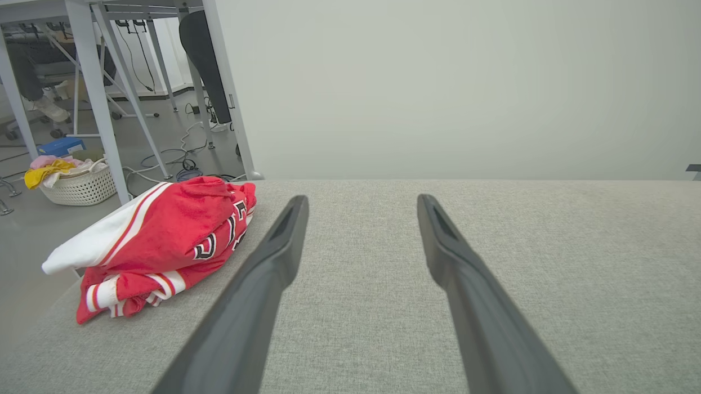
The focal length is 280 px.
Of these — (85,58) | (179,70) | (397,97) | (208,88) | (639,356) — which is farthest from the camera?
(179,70)

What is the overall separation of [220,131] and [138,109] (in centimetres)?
69.2

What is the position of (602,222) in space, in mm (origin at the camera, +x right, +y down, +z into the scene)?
(326, 33, 344)

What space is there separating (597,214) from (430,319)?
29.8 cm

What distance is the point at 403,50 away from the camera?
21.93 inches

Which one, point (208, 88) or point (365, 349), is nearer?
point (365, 349)

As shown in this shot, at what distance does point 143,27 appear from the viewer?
81.09 inches

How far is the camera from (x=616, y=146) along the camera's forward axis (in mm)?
631

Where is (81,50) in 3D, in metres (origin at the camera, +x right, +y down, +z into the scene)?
(-0.788, -0.428, 0.745)

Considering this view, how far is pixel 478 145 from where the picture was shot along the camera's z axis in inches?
26.04

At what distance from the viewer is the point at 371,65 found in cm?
58.0

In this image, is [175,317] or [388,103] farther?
[388,103]

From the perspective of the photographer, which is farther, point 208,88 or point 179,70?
point 179,70

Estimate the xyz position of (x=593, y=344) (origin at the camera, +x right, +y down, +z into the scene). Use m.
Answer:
(0.200, 0.122, 0.220)

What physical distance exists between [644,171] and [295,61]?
2.971 ft

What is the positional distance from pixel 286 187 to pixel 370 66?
1.073 ft

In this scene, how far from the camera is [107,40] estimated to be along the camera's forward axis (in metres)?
0.98

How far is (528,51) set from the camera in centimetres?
53.5

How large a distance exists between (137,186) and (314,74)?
1113mm

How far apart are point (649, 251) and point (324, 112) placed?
0.60 m

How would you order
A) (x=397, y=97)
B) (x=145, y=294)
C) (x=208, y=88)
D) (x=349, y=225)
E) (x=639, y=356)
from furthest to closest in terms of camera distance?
(x=208, y=88) → (x=397, y=97) → (x=349, y=225) → (x=145, y=294) → (x=639, y=356)

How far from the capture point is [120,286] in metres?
0.24

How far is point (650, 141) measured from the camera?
616 mm
